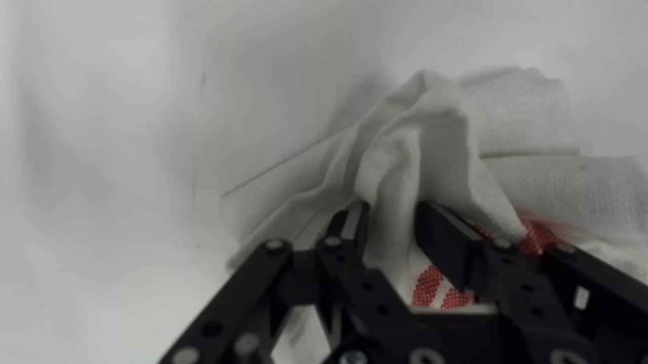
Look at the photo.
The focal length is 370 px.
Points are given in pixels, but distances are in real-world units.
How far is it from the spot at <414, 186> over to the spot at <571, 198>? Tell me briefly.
Straight line: 6 cm.
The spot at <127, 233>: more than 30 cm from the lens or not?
no
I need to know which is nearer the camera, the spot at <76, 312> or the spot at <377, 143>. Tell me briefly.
The spot at <377, 143> is in front.
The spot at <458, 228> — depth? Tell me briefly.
The spot at <458, 228> sits about 14 cm away.
